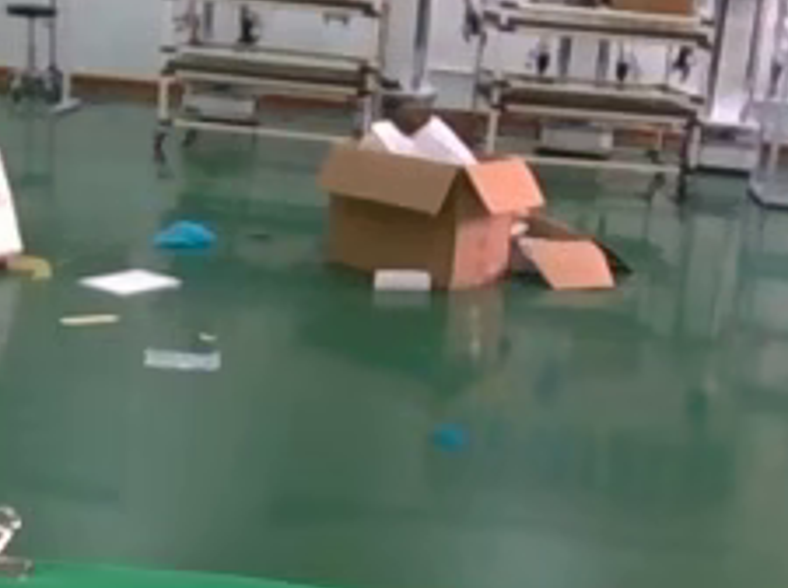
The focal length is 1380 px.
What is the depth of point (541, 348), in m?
3.816
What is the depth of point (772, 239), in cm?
507.0
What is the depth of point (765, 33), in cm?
541.7
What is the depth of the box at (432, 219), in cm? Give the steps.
Physical size ≈ 58.5 cm
Endpoints: (331, 210), (512, 227)
Size in the image = √((512 − 331)² + (227 − 210)²) = 182 px
Distance from the camera = focal length × physical size / size in the image = 1380 × 58.5 / 182 = 443.6 cm
